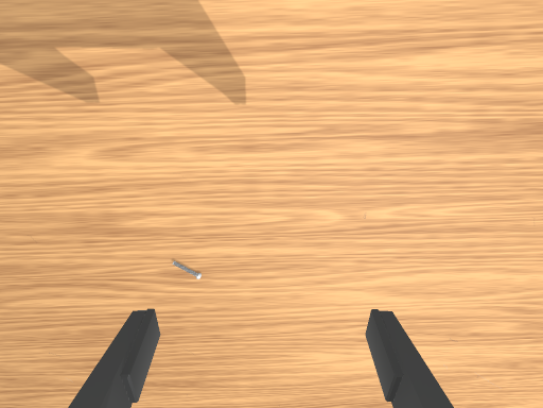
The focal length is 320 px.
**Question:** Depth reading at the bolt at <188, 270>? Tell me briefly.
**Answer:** The depth of the bolt at <188, 270> is 24.0 centimetres.

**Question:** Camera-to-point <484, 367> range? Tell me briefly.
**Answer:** The camera sees point <484, 367> at a depth of 30.5 centimetres.

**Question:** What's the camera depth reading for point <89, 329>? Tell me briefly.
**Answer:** From where the picture was taken, point <89, 329> is about 27.2 centimetres away.

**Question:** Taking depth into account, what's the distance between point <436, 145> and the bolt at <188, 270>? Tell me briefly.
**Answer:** Measured point to point, point <436, 145> and the bolt at <188, 270> are 19.0 centimetres apart.

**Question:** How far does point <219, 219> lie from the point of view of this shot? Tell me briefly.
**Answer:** The distance from the camera to point <219, 219> is 22.3 centimetres.

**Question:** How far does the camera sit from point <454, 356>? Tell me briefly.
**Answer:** Point <454, 356> appears at a camera distance of 29.7 centimetres.

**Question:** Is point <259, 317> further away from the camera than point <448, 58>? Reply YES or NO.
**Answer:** YES

